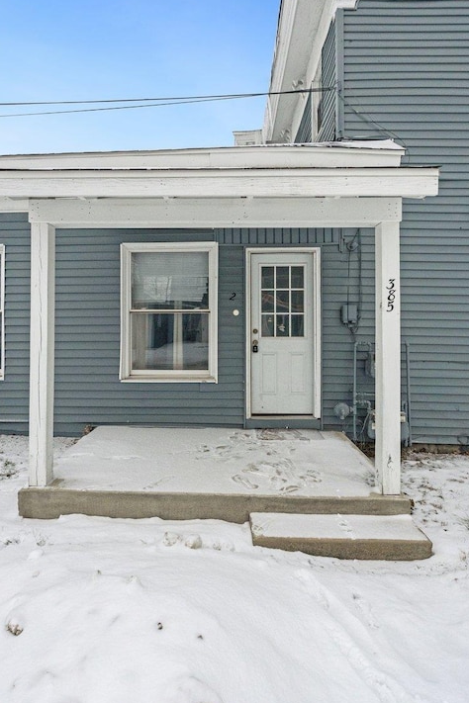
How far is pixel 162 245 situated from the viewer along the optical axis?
5381mm

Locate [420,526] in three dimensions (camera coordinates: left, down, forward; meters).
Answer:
(-1.33, 1.25, 3.45)

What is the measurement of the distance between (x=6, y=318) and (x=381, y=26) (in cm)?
554

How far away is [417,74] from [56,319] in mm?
5003

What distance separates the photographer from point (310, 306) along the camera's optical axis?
5423 millimetres

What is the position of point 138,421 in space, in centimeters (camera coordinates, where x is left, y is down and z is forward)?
(114, 82, 549)

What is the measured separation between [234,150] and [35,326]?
2179 mm

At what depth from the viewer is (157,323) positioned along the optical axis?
554 centimetres

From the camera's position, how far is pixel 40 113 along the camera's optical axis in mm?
8807

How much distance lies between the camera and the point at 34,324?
3.39m

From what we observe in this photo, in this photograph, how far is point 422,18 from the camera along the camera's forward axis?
16.4 feet

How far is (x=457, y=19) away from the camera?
4998mm

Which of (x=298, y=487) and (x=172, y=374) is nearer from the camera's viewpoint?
(x=298, y=487)

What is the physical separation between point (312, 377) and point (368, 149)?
2.66 metres

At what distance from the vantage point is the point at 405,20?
498cm

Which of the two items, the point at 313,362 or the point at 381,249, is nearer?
the point at 381,249

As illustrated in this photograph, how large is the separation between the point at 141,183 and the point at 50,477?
2.29m

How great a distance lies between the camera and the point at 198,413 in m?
5.47

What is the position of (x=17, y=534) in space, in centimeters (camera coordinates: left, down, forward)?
(145, 121, 311)

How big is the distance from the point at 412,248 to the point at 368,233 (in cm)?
51

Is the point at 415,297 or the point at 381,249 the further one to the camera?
the point at 415,297
